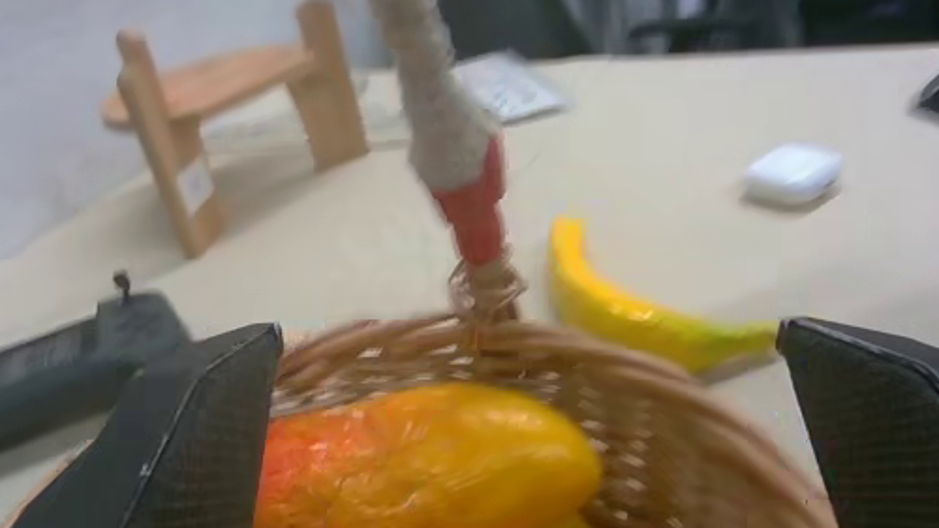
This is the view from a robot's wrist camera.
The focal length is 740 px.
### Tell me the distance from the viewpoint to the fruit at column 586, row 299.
0.38 meters

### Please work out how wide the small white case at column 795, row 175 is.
0.05 meters

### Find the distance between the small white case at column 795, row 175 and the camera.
0.45 meters

